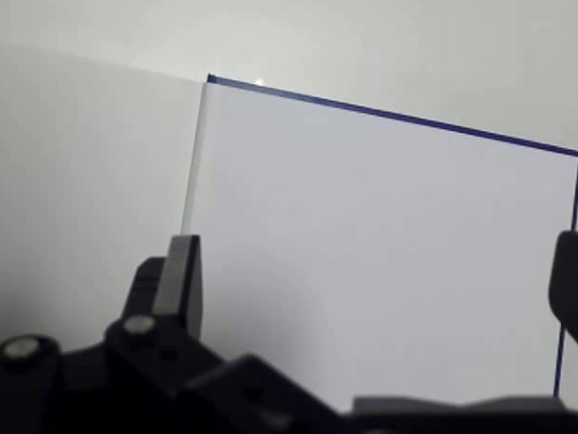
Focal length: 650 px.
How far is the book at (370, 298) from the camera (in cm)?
34.6
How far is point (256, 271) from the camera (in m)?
0.328
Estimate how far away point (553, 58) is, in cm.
37.9
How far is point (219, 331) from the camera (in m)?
0.321
